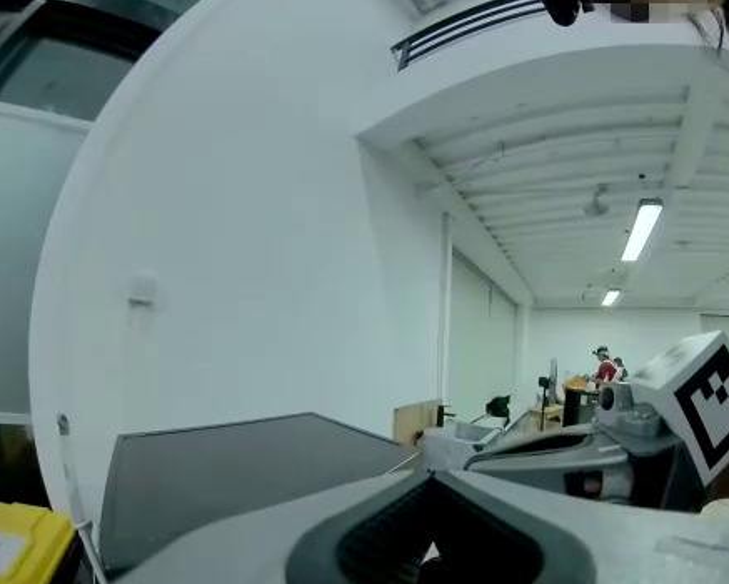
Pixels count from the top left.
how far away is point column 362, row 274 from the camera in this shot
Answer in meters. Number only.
1.480
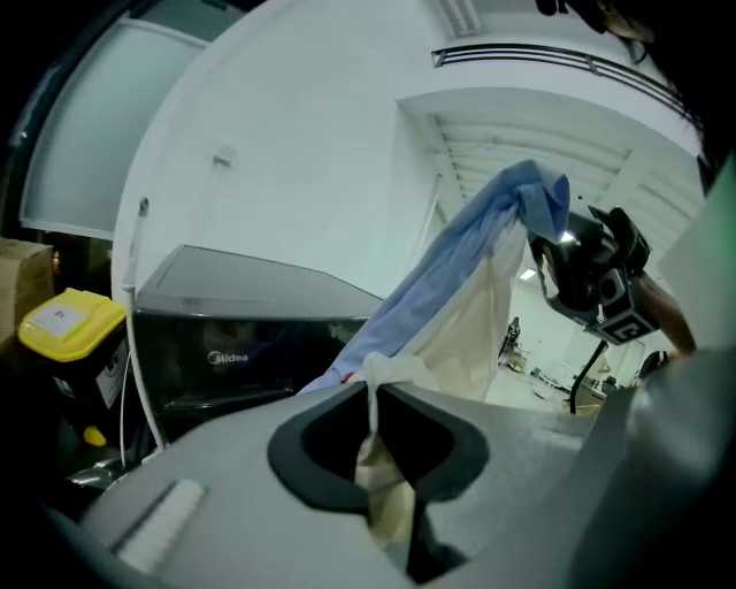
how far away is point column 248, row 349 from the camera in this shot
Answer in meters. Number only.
0.178
